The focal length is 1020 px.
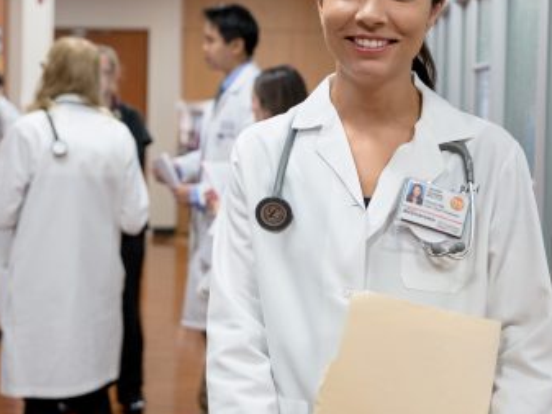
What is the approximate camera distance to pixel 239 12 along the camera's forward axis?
4133 millimetres

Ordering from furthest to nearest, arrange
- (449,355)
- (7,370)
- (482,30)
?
(482,30)
(7,370)
(449,355)

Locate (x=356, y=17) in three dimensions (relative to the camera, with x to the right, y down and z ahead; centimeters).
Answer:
(11, -26, 140)

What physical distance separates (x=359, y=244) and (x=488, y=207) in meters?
0.19

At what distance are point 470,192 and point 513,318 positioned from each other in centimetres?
18

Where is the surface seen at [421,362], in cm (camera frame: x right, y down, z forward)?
(19, 21, 138)

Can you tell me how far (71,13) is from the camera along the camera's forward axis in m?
11.5

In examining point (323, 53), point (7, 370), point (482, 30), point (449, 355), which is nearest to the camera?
point (449, 355)

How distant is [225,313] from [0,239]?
3.30m

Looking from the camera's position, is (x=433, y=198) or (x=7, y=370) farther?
(x=7, y=370)

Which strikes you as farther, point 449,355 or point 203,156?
point 203,156

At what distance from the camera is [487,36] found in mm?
3904

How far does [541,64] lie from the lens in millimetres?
2688

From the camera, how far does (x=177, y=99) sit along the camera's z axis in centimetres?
1143

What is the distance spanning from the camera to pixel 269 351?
1471mm

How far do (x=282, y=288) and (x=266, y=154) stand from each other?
8.1 inches

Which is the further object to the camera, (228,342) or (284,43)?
(284,43)

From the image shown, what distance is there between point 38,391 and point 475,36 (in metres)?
2.22

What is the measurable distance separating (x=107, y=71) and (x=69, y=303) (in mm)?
1592

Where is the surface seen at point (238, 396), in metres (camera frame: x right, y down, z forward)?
(-0.05, 0.26, 1.43)

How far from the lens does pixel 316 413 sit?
4.56 feet

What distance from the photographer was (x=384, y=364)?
1381 millimetres

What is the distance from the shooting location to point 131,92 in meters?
11.6
